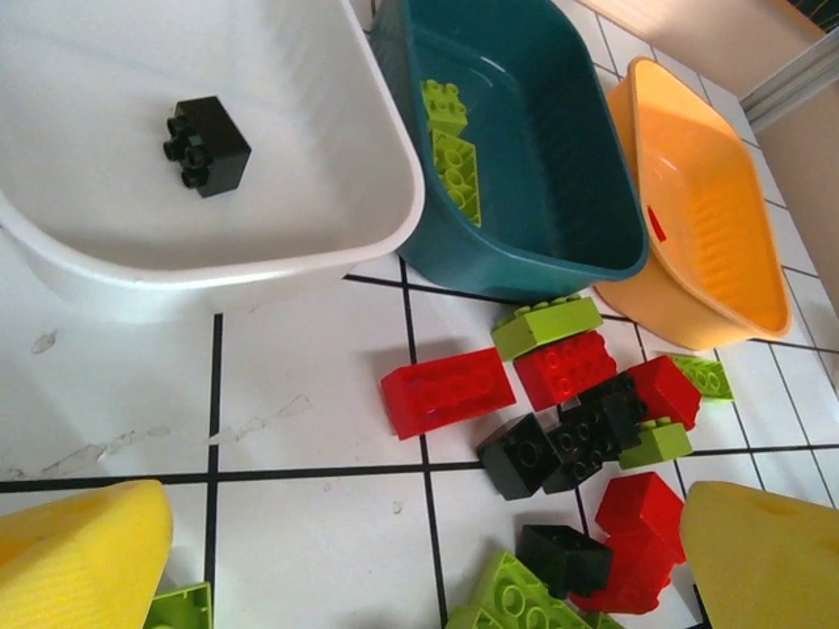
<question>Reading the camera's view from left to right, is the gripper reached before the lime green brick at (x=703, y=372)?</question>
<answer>yes</answer>
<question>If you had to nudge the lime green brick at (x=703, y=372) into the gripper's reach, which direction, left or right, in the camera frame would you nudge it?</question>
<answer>left</answer>
